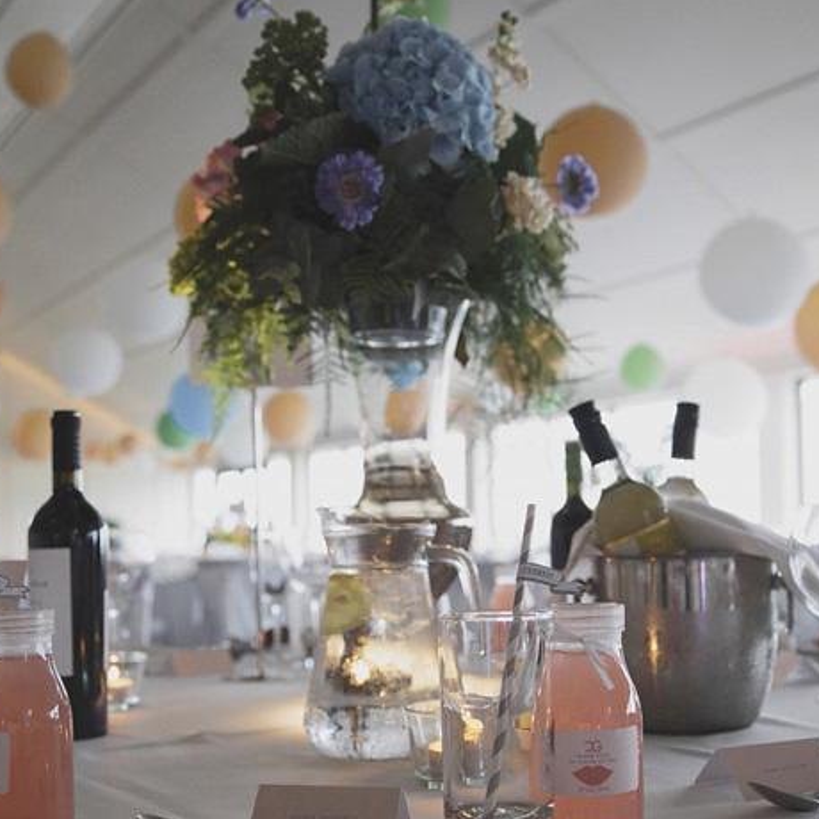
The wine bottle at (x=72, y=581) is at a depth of 38.8 inches.
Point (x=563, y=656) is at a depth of 25.8 inches.
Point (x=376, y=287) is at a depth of 38.1 inches.
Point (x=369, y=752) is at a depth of 36.6 inches.
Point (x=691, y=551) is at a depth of 38.7 inches.
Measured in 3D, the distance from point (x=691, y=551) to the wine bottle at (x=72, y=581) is 19.7 inches.
